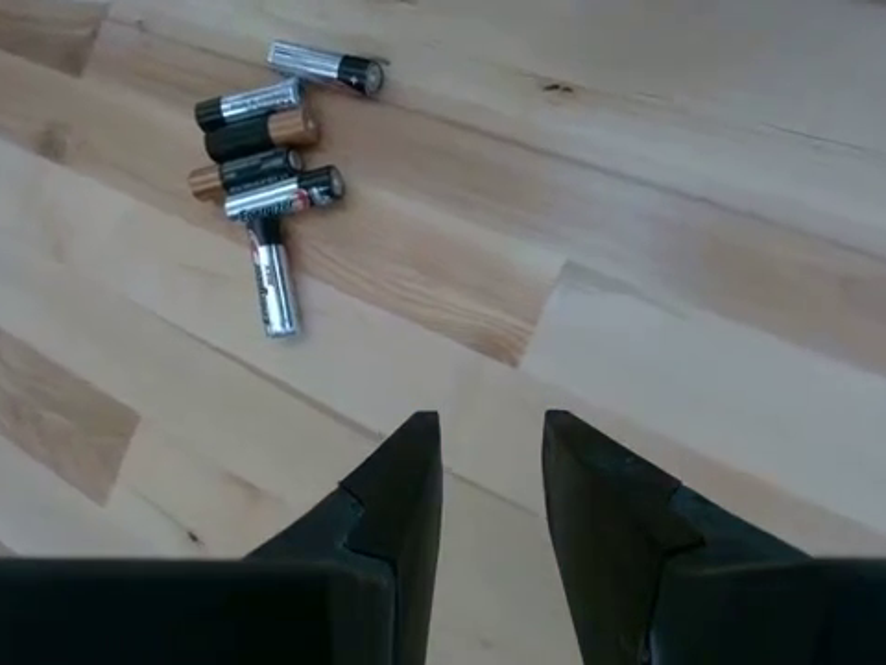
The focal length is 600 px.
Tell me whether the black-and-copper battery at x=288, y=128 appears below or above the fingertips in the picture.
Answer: In the picture, the black-and-copper battery at x=288, y=128 is above the fingertips.
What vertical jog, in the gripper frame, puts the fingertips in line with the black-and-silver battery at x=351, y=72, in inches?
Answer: The gripper should go 2.8 inches up.
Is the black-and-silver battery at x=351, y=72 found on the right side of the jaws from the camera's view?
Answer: Nope.
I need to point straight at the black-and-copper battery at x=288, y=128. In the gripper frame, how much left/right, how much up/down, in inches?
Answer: Shift 2.7 inches to the left and 2.0 inches up.
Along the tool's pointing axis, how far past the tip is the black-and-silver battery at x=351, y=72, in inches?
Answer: Close to 6.3 inches.
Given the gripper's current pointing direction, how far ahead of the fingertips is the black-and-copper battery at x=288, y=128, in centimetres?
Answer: Around 16.2 centimetres to go.
